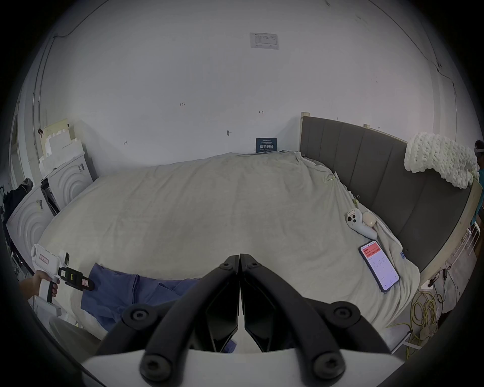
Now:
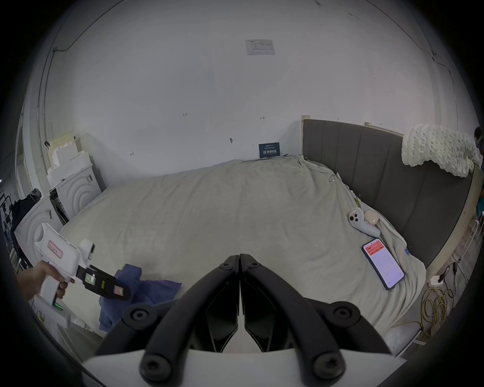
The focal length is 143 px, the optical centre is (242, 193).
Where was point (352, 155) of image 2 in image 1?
[352, 155]
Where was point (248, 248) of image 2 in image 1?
[245, 245]
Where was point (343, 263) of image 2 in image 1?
[341, 263]
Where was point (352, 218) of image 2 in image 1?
[350, 218]
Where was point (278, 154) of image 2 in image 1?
[275, 149]
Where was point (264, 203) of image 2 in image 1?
[261, 199]
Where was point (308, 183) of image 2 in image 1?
[306, 180]
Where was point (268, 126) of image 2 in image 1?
[267, 121]
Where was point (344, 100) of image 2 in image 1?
[345, 100]
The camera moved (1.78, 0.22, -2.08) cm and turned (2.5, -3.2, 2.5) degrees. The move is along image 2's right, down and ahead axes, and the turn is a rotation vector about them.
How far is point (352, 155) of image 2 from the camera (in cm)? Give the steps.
Match in image 1: (352, 155)
Lens distortion: too large to triangulate
Depth by eye ≈ 49.9 cm
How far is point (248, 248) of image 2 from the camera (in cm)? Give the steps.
Match in image 1: (245, 245)
Lens distortion: small
With the camera's turn undone = (245, 245) rotated by (-2.5, 3.2, -2.5) degrees = (256, 252)
Parallax in x = 256 − 248 = 8 px, too small to triangulate
Depth by eye ≈ 39.9 cm
